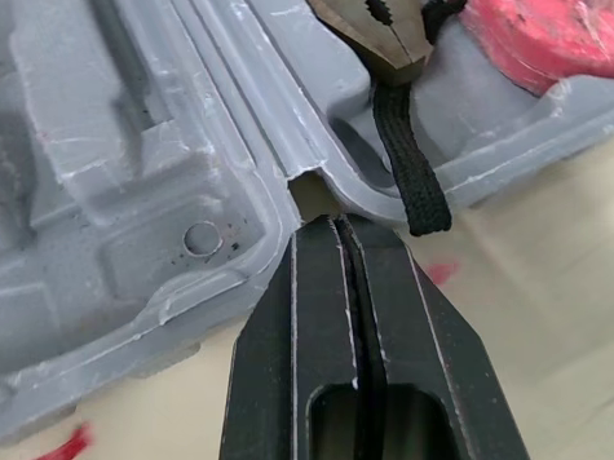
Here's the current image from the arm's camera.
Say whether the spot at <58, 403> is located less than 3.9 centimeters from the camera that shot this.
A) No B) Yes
A
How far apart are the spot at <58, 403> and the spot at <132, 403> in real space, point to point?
2.0 centimeters
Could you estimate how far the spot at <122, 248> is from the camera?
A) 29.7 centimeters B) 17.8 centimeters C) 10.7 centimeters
C
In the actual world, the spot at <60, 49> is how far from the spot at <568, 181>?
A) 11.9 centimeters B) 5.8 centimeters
A
